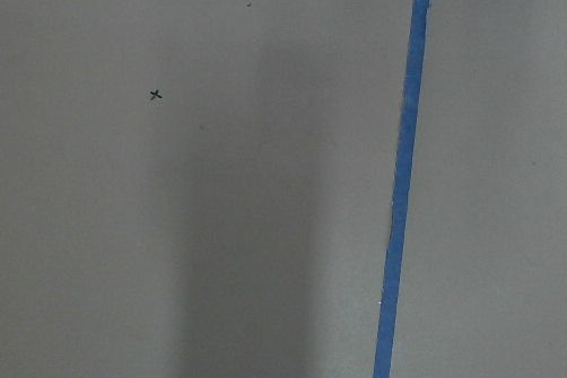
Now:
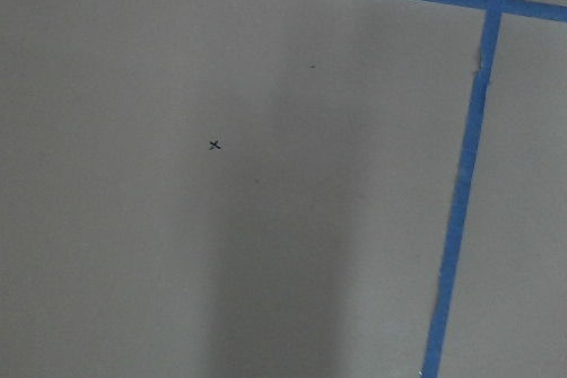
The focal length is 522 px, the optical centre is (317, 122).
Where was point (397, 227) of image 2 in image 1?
[347, 160]
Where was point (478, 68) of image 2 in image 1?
out of view
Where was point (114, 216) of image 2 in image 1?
[62, 175]
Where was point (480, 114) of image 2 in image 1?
[422, 39]
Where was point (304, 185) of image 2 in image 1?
[250, 127]
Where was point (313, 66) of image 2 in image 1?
[249, 4]
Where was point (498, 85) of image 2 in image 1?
[438, 7]
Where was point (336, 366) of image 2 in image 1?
[297, 304]
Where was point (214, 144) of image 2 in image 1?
[154, 94]
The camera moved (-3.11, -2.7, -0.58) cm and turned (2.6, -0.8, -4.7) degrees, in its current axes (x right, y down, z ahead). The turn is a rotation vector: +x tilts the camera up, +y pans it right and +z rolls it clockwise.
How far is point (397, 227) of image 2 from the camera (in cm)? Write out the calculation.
Same point in image 1: (347, 160)
Lens distortion: small
With the camera's turn undone = (347, 160) rotated by (-2.6, 0.8, 4.7) degrees = (350, 187)
Disparity in x = 350 - 397 = -47 px
Pixels from centre = 350 - 317 = 33 px
Depth = (focal length * move right - pixels from centre * move ahead) / disparity = (522 * (-3.11) - 33 * (-0.58)) / (-47) = (-1623.42 - (-19.14)) / (-47) = -1604.28 / (-47) = 34.1 cm
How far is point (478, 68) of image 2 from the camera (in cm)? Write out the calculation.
Same point in image 1: out of view, so can't triangulate
Depth by eye ~ 34.2 cm
